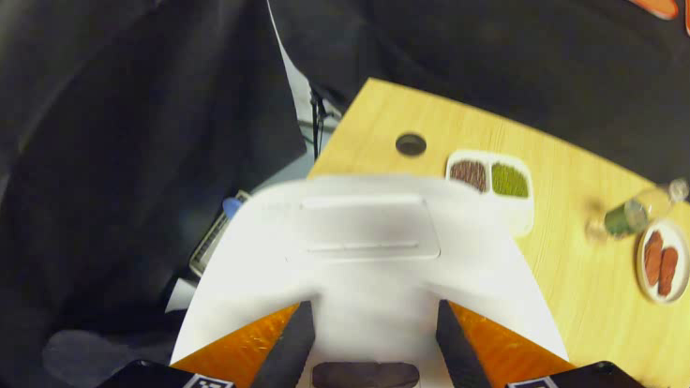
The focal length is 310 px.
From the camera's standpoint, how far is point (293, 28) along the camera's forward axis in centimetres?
73.9

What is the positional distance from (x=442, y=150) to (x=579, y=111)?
32.7 centimetres

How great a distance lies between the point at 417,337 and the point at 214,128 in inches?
31.58

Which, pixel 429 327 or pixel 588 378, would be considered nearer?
pixel 588 378

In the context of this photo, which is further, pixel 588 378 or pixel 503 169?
pixel 503 169

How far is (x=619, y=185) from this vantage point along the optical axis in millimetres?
438

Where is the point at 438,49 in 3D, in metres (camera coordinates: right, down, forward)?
(0.193, -0.356, 0.553)

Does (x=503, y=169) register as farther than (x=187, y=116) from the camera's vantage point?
No

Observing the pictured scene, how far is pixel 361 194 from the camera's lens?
26.0cm

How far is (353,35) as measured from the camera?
66.8cm

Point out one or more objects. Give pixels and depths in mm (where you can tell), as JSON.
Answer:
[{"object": "white rice cooker", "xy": [367, 291], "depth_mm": 188}, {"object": "dark oval panel", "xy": [365, 378]}]

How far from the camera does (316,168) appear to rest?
520 millimetres

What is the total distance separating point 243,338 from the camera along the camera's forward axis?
112 millimetres

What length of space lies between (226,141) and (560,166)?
2.907ft

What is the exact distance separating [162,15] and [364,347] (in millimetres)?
663

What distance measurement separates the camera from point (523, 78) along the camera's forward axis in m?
0.485

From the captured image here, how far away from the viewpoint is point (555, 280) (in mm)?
371

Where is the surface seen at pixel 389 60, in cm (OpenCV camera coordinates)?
(10.5, -38.1, 67.8)
